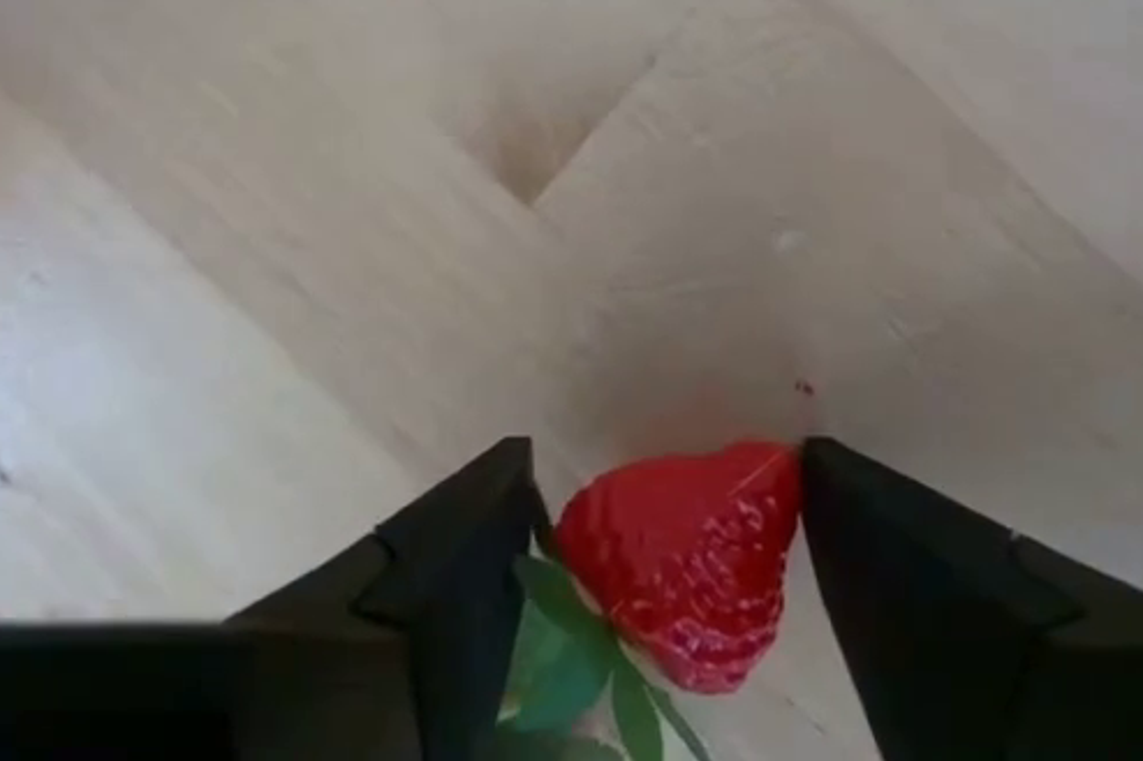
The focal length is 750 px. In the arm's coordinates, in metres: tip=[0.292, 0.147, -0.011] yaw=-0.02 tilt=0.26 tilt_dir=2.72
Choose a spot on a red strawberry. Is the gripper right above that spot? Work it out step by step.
Red strawberry: pixel (683, 558)
Going straight down, the gripper lands at: (677, 473)
Offset right in the picture ≈ 0.004 m
Offset up in the picture ≈ -0.002 m
Picture right, in the arm's axes = (cos(yaw), sin(yaw)) = (cos(-0.02), sin(-0.02)) = (1.000, -0.020)
Picture up, in the arm's axes = (-sin(yaw), cos(yaw)) = (0.020, 1.000)
Move = offset right × picture right + offset up × picture up = 0.004 × (1.000, -0.020) + (-0.002) × (0.020, 1.000) = (0.004, -0.002) m
Goal = tip + move = (0.292, 0.147) + (0.004, -0.002) = (0.296, 0.145) m
Length of the move = √(0.004² + (-0.002)²) = 0.004 m
Lined up (within 0.02 m)? 0.004 < 0.02, so yes
